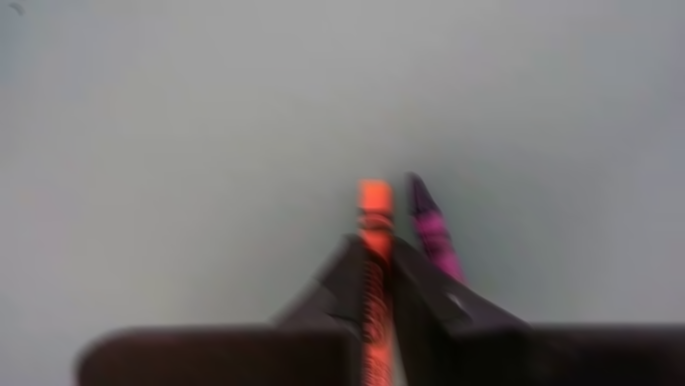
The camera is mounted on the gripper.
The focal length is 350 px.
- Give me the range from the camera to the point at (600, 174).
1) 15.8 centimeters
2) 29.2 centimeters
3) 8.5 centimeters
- 3
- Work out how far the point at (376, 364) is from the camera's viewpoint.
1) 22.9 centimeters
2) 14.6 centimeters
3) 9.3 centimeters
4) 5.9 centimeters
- 3
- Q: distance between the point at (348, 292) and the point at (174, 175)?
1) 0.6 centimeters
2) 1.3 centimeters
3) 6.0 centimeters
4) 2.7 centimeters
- 3
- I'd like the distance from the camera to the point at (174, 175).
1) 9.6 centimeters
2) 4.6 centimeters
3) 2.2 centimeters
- 1
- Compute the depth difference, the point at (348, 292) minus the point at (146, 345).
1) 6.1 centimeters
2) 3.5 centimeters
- 2
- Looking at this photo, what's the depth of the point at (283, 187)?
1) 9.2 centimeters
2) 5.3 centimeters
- 1
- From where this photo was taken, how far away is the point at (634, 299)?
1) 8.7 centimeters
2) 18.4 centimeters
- 1
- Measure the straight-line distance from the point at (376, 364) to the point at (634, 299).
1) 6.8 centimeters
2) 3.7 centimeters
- 1
